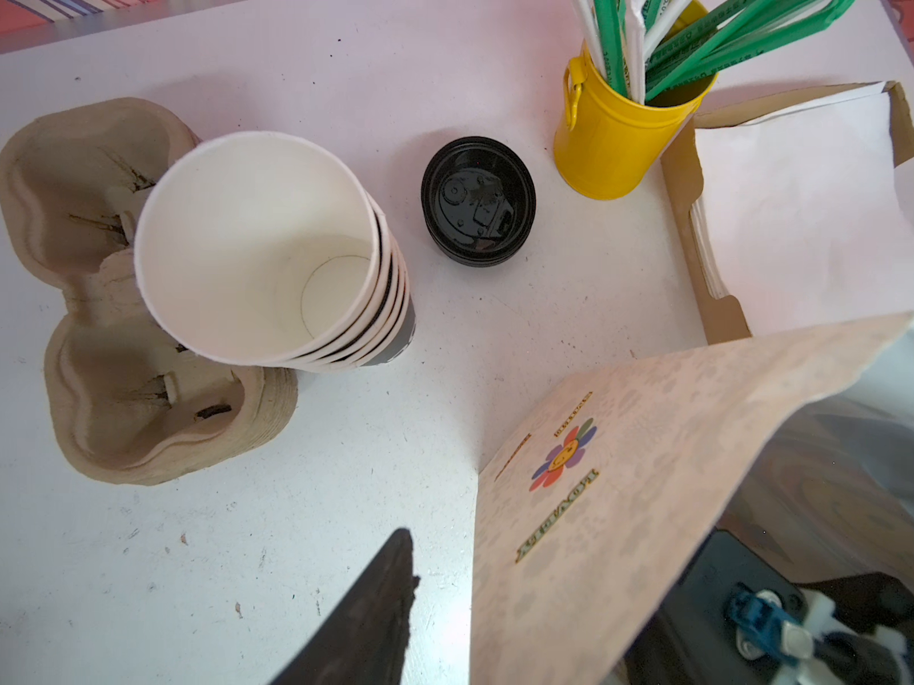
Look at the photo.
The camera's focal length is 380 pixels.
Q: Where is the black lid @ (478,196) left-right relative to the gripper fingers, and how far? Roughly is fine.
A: left by 1 in
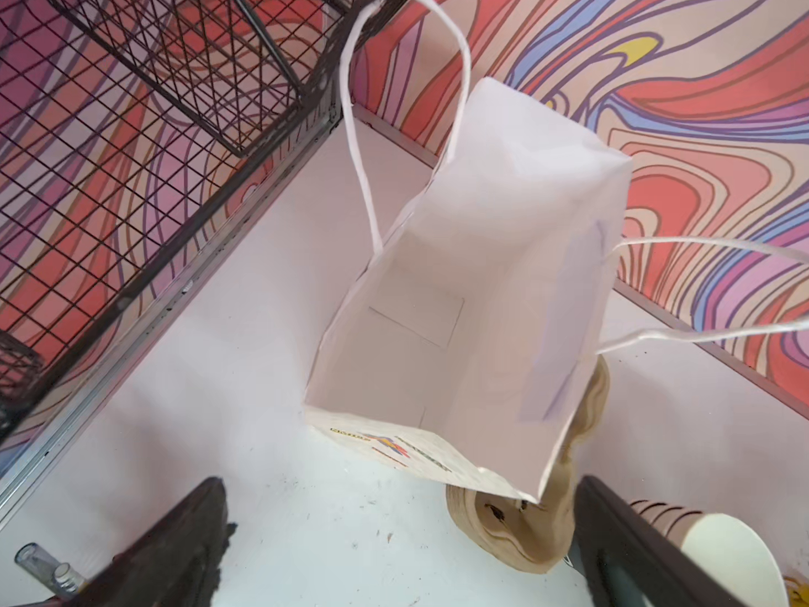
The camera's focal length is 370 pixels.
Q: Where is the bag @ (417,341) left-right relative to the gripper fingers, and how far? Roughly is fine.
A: right by 1 in
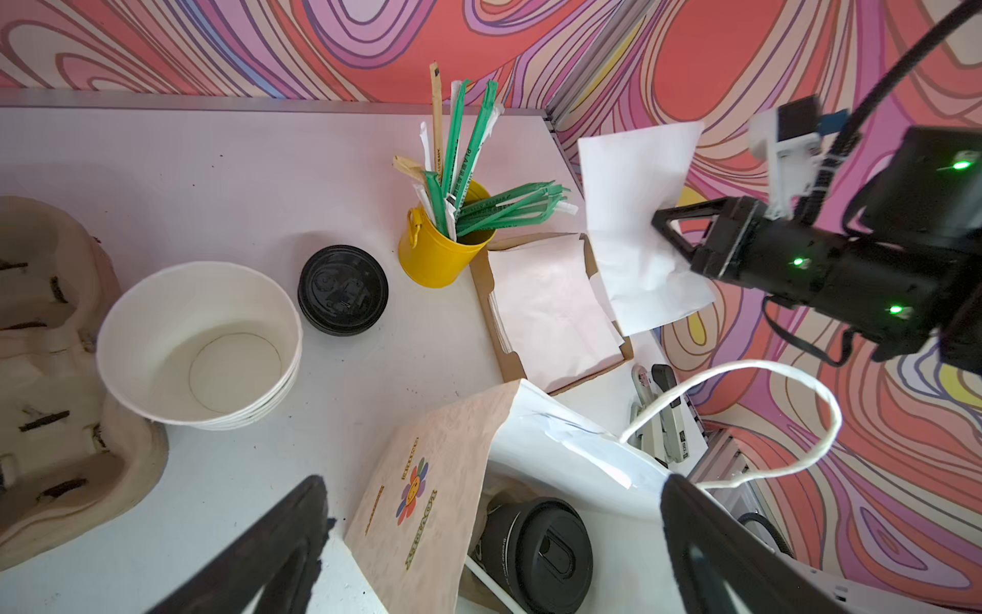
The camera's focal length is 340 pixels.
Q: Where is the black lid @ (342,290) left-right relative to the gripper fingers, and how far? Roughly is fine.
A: left by 7 in
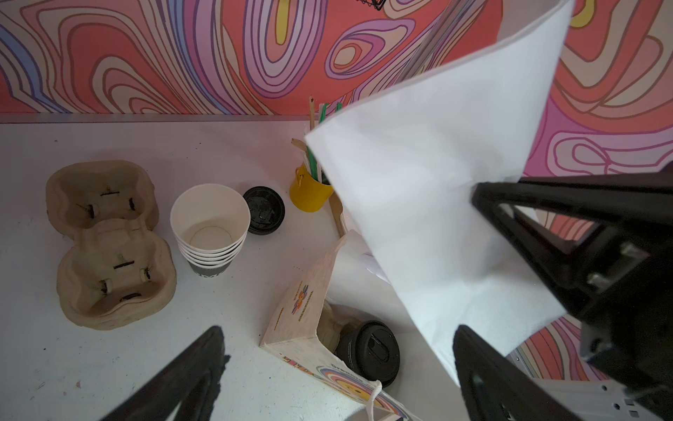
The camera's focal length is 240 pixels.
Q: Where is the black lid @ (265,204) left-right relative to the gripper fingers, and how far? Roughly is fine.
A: left by 6 in
